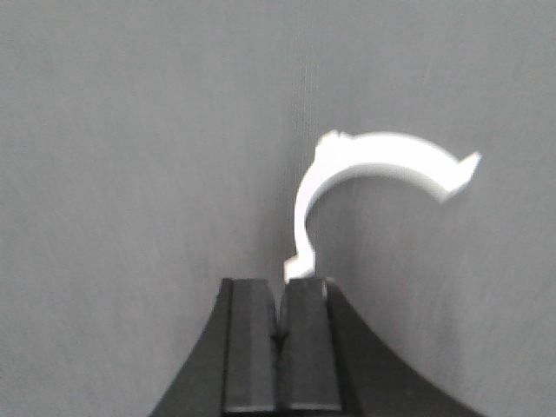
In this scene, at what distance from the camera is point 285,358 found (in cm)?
8.3

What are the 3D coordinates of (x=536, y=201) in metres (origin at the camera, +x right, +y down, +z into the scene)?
(0.186, 0.004, 0.312)

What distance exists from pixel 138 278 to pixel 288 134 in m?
0.159

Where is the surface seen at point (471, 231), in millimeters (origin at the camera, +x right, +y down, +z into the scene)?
(137, 26, 306)

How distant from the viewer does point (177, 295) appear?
30.1 cm

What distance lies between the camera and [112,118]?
0.369 m

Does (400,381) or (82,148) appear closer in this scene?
(400,381)

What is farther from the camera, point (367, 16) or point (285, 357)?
point (367, 16)

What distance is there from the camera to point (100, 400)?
0.907ft

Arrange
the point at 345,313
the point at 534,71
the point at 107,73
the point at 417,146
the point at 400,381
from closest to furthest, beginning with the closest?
1. the point at 400,381
2. the point at 345,313
3. the point at 417,146
4. the point at 534,71
5. the point at 107,73

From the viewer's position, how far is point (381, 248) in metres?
0.305

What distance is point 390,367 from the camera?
76 millimetres

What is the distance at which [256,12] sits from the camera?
0.411m

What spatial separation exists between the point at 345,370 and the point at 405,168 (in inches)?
10.61

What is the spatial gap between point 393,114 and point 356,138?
0.038m

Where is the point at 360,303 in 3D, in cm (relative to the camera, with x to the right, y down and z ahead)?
(5.5, 7.3, 29.0)

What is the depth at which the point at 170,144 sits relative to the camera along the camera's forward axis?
35.4cm

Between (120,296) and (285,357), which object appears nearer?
(285,357)

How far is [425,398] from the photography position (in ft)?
0.220

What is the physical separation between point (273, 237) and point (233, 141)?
90 mm

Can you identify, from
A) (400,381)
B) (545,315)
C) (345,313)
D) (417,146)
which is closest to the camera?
(400,381)

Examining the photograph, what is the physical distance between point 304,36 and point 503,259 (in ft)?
0.816

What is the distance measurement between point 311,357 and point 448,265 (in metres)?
0.240
